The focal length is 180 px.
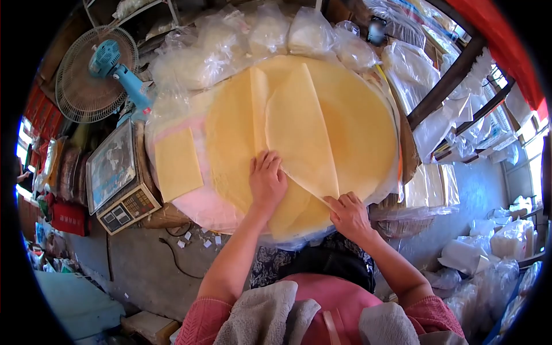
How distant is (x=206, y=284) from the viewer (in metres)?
0.246

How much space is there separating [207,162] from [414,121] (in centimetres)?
66.5

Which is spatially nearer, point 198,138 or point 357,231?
point 357,231

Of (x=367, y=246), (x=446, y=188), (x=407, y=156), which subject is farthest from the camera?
(x=446, y=188)

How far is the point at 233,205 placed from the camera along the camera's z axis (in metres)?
0.421

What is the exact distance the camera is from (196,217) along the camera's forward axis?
40.8 cm

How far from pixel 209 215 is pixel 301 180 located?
24.5 cm

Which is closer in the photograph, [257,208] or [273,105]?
[257,208]

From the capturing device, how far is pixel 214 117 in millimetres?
474

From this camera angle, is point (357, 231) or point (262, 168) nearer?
point (357, 231)

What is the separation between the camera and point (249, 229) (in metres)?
0.347

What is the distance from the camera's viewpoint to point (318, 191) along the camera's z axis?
0.416 m

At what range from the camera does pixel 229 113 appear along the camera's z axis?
47.8 cm

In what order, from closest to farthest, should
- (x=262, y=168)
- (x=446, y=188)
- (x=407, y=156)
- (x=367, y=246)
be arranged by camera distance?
(x=367, y=246) < (x=262, y=168) < (x=407, y=156) < (x=446, y=188)

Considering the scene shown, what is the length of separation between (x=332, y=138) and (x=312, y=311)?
406mm

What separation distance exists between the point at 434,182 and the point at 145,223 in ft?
3.995

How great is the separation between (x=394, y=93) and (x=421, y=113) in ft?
0.395

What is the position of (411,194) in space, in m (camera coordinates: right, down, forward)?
(0.487, 0.073, 0.563)

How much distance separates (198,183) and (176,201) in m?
0.088

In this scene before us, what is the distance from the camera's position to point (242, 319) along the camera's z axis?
16.9 centimetres

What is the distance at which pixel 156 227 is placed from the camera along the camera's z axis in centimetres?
46.1

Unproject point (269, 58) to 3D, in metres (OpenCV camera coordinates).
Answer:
(-0.061, -0.419, 0.535)

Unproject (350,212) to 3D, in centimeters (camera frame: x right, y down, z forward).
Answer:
(13.4, 7.8, 34.8)
